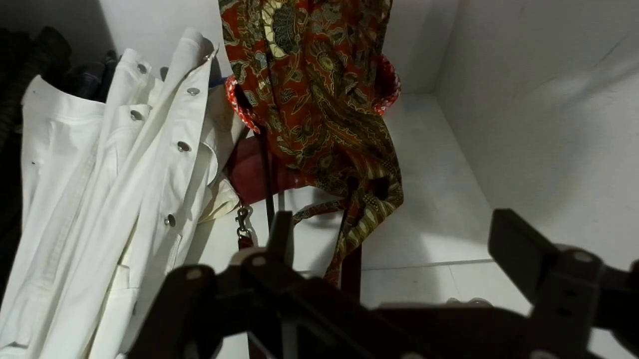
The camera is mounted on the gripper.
Estimate depth: point column 456, row 232. I need it in cm. Round it. Write numbers in words.
Answer: Sixty-one centimetres
Which has more distance from the camera: point column 251, row 136 or the strap at column 352, row 274?
Answer: Point column 251, row 136
Seen from the camera, which is farther off, the cloth bag at column 325, row 94 or point column 611, row 33?
Answer: The cloth bag at column 325, row 94
Measure the strap at column 352, row 274 to the cloth bag at column 325, row 94, straight line. I need it in cm. Round it. Write numbers in words.
Answer: Twenty-six centimetres
How far from the camera would you say point column 181, row 298 is? I need it in cm. Round it. Write numbers in words.
Answer: Ten centimetres
What is the range offset of point column 585, row 185 behind point column 118, row 344? I need it in cm. Round it. Write numbers in words.
Answer: Seven centimetres
Could you work out the distance between point column 585, row 185 and point column 181, row 298? I need it in cm. Round it. Write numbers in words.
Answer: Forty-nine centimetres
